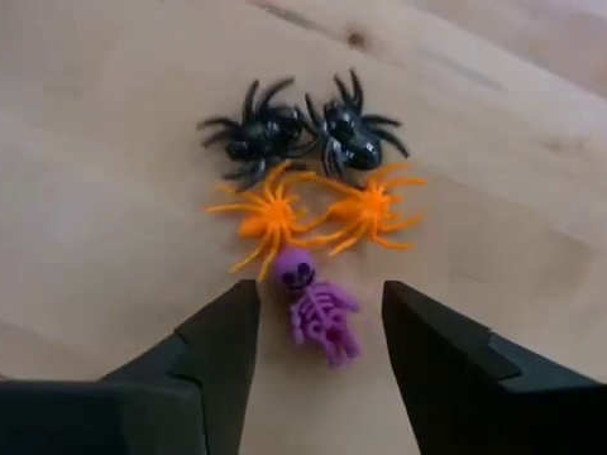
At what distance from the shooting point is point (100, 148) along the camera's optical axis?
110mm

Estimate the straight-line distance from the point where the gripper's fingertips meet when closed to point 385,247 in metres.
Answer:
0.025

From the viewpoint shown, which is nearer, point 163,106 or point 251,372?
point 251,372

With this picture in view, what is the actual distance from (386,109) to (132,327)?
9.6 cm

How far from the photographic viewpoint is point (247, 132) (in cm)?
11.1

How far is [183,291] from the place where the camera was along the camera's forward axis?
0.372 feet

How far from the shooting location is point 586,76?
0.429 ft

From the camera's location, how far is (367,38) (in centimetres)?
12.1

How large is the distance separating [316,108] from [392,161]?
27 millimetres

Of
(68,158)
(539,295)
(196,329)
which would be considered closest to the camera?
(196,329)

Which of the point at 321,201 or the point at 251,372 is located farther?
the point at 321,201

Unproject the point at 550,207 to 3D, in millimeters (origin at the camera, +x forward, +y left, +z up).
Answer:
(129, -77, 6)

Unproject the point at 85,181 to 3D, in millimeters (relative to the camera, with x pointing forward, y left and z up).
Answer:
(110, 60, 13)

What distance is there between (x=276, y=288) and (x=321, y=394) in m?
0.034

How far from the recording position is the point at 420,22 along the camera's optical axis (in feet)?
0.403

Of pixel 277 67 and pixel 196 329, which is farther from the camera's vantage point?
pixel 277 67

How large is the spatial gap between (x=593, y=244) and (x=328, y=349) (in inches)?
3.63

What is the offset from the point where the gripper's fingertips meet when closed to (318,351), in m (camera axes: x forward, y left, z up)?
(0.009, 0.002, -0.016)

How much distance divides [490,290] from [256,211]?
0.247 feet

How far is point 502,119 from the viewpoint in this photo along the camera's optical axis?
0.416ft

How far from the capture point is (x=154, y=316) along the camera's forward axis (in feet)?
0.369

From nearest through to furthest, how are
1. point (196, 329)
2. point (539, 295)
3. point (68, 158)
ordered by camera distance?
point (196, 329) < point (68, 158) < point (539, 295)

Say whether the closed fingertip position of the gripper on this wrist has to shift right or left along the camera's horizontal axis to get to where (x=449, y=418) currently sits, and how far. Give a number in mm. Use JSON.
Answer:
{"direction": "right", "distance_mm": 20}

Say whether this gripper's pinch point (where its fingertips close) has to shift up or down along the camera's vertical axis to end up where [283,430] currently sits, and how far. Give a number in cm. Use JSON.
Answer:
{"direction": "down", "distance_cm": 3.9}

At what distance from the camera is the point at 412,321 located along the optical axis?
0.283 feet

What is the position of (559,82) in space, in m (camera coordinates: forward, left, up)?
(0.129, -0.080, 0.045)

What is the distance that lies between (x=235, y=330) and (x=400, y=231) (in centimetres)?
6.4
